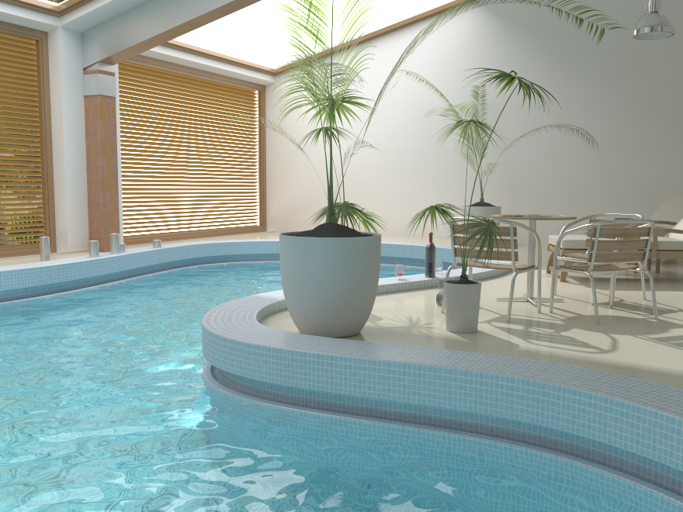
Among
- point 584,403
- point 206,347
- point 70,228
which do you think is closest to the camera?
point 584,403

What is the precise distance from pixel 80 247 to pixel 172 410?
6.81 meters

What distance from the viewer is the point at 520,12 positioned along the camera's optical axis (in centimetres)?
1179

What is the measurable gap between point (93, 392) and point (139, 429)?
2.48 feet

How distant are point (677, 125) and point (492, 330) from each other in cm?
804

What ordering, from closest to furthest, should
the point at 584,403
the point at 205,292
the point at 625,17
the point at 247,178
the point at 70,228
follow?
the point at 584,403, the point at 205,292, the point at 70,228, the point at 625,17, the point at 247,178

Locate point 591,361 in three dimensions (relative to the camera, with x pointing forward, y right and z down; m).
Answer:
(3.74, 1.37, 0.58)

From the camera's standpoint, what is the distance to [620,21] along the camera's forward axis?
11088 millimetres

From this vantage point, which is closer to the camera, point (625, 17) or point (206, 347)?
point (206, 347)

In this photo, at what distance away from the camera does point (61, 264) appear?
7.71 m

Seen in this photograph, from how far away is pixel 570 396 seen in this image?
3.00m

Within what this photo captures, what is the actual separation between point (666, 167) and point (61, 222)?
9256mm

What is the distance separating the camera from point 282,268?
14.3ft

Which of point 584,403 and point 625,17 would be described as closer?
point 584,403

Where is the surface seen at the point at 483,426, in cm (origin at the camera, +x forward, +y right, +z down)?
(337, 70, 84)

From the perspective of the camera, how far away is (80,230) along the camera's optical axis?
32.3ft

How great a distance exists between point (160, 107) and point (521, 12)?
6414 millimetres

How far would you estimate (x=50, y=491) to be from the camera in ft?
9.01

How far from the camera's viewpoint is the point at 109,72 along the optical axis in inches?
386

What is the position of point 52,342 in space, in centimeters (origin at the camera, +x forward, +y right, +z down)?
(535, -222, 67)

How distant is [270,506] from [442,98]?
1085cm

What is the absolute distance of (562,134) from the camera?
11.6 metres

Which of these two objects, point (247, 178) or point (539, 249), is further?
point (247, 178)
